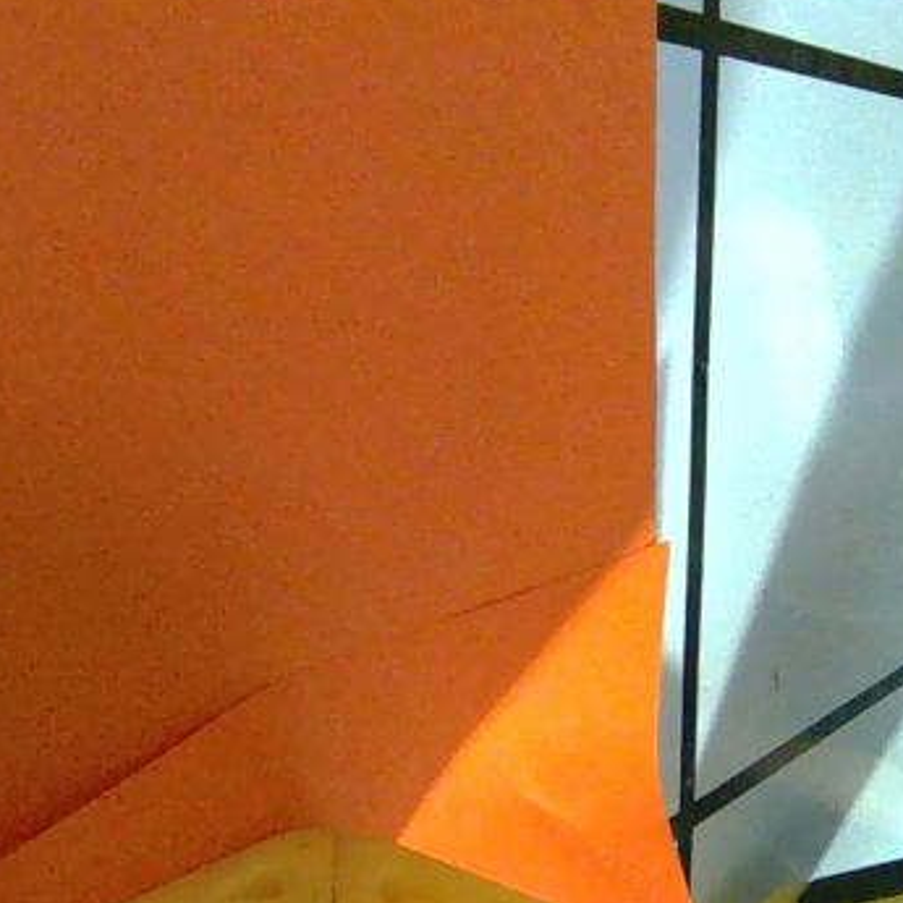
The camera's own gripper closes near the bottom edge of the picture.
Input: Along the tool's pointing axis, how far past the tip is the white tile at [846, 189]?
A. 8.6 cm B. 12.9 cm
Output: A
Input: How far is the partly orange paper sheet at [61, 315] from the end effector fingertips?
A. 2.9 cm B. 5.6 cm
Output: B
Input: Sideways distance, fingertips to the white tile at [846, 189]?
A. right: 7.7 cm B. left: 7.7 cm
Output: A
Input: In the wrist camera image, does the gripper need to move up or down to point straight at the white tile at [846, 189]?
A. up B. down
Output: A
